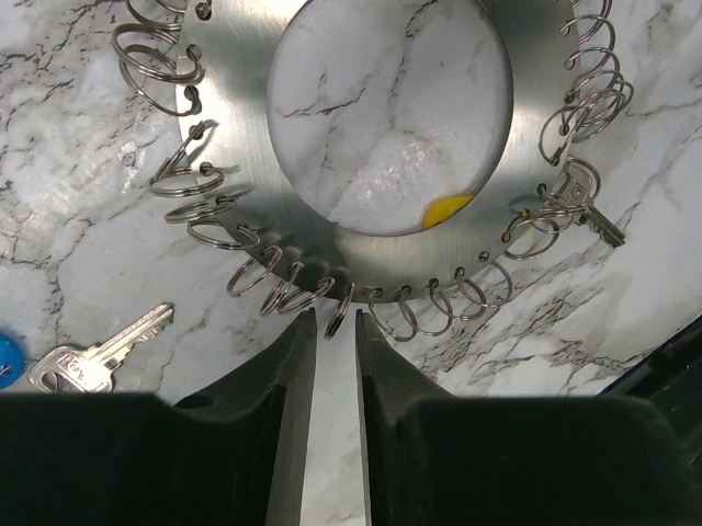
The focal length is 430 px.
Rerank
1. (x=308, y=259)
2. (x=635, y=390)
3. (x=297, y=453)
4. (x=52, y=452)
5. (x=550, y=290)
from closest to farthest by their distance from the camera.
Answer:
(x=52, y=452) → (x=297, y=453) → (x=308, y=259) → (x=550, y=290) → (x=635, y=390)

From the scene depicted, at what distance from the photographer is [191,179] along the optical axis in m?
0.14

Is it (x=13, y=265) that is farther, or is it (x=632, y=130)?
(x=632, y=130)

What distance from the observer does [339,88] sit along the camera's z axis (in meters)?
0.14

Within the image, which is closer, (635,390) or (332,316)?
(332,316)

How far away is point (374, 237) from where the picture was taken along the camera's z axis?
15.9 centimetres

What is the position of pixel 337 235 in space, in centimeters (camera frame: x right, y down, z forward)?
(-0.6, -1.2, 15.6)

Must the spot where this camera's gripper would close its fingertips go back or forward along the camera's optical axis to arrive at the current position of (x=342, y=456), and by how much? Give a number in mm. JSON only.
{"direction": "forward", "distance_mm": 41}

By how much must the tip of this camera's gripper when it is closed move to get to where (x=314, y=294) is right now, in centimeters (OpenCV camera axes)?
(-0.8, -0.9, 1.2)

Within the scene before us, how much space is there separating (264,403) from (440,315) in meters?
0.12

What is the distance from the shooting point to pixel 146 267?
0.473ft

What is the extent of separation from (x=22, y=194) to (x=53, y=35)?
47 mm

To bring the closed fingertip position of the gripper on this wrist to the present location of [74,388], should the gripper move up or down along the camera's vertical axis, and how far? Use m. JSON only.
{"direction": "down", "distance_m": 0.024}

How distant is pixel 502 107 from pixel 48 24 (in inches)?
5.72

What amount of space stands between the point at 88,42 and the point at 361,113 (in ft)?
0.27

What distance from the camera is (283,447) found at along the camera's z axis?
0.248 ft

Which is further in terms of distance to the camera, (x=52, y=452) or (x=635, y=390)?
(x=635, y=390)

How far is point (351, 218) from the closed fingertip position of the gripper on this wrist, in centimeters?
3.8

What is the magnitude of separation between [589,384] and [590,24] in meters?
0.16

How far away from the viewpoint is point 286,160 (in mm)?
145

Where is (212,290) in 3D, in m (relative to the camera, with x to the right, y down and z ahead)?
(-0.050, 0.008, 0.152)

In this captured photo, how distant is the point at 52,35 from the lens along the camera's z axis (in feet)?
0.39

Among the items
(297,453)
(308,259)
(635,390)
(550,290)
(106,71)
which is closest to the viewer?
(297,453)

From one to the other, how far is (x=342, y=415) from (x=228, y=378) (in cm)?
10.5

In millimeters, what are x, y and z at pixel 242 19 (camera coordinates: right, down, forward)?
(-33, -75, 128)

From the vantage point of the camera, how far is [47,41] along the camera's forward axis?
11.9 cm

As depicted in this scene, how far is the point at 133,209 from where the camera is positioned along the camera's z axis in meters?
0.14
